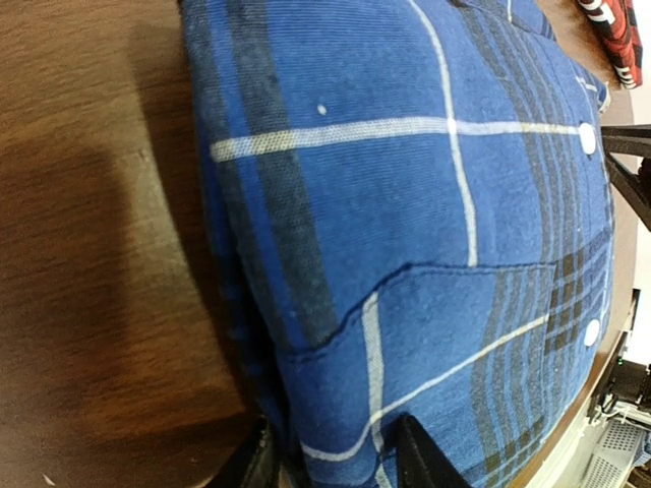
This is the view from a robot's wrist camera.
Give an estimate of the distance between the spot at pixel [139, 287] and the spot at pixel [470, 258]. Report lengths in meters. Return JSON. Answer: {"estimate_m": 0.080}
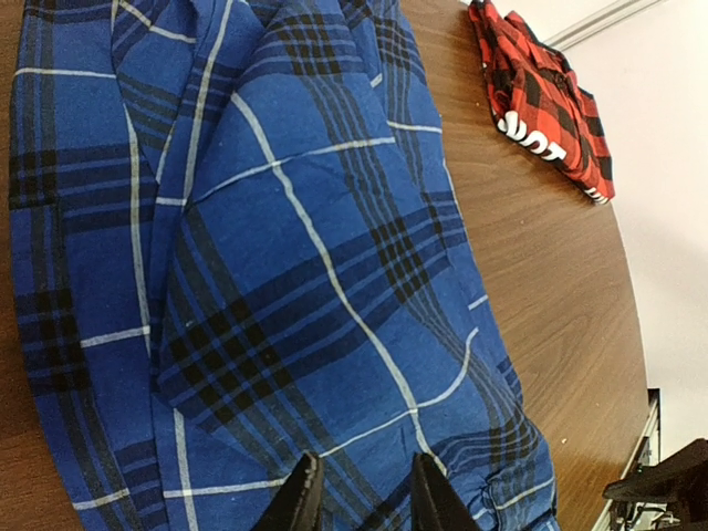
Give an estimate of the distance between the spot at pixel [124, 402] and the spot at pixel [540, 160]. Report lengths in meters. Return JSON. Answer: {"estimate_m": 0.434}
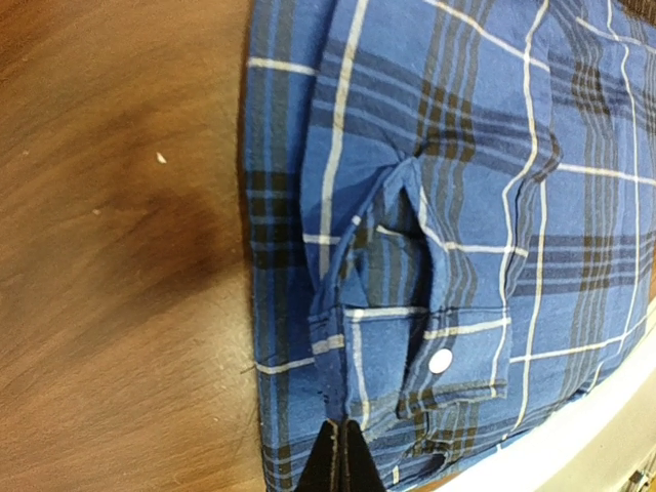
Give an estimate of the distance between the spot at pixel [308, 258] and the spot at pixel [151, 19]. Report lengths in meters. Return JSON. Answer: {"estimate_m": 0.128}
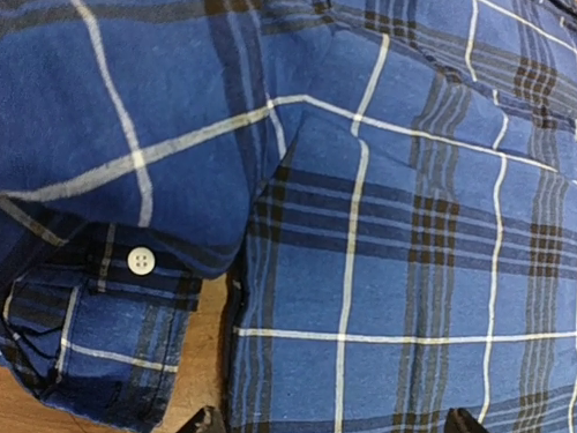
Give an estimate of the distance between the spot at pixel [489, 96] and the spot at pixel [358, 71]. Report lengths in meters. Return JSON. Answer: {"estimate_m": 0.112}
